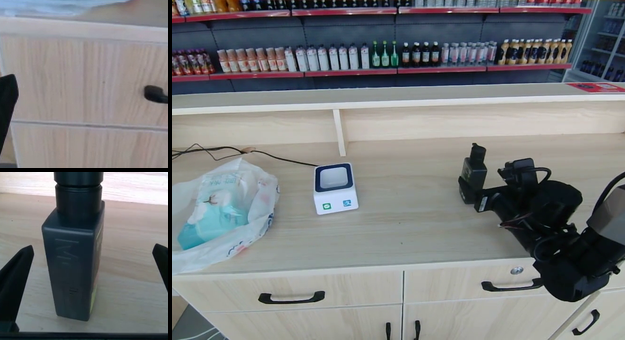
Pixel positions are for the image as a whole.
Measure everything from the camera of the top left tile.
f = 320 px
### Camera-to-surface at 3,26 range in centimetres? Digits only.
37.3

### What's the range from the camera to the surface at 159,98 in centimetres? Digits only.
40.2

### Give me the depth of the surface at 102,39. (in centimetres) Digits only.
37.3

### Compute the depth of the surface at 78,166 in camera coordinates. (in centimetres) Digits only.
53.4

